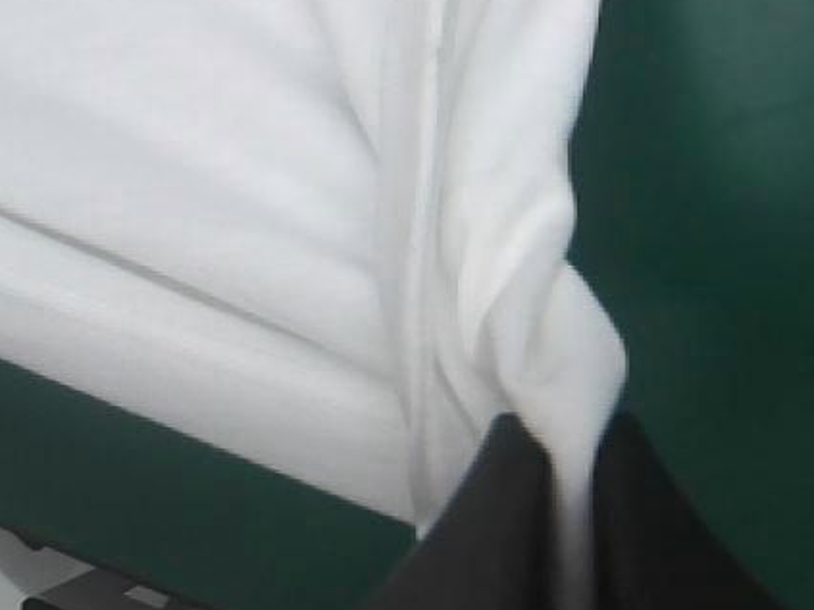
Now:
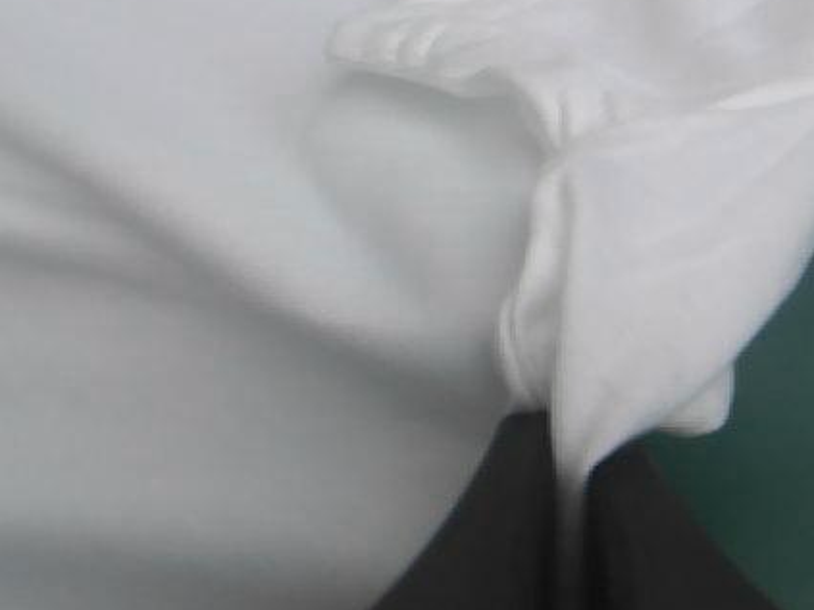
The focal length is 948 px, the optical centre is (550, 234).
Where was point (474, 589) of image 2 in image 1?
on the gripper
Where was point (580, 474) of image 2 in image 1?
on the gripper
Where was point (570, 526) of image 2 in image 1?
on the gripper
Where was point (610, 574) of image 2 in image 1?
on the gripper
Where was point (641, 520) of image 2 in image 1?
on the gripper
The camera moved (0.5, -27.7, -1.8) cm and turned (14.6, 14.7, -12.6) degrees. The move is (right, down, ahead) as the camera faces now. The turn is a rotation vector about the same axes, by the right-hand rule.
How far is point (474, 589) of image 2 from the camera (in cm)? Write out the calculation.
Match in image 1: it moves with the camera, so can't triangulate
Estimated depth ~ 7.9 cm
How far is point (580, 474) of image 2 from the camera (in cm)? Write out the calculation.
Match in image 1: it moves with the camera, so can't triangulate
Estimated depth ~ 10.6 cm
